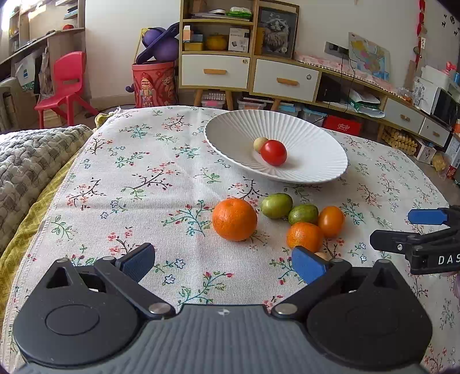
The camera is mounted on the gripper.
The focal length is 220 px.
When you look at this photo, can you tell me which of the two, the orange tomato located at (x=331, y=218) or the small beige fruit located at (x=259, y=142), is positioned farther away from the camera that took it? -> the small beige fruit
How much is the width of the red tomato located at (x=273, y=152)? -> 3.7 centimetres
